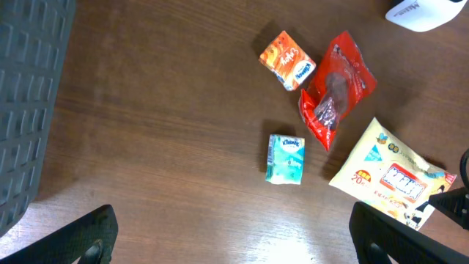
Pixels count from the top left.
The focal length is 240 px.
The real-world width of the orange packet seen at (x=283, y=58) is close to 7.2 centimetres.
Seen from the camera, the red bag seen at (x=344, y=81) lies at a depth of 36.5 centimetres.
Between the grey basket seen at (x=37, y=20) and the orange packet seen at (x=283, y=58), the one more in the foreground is the grey basket.
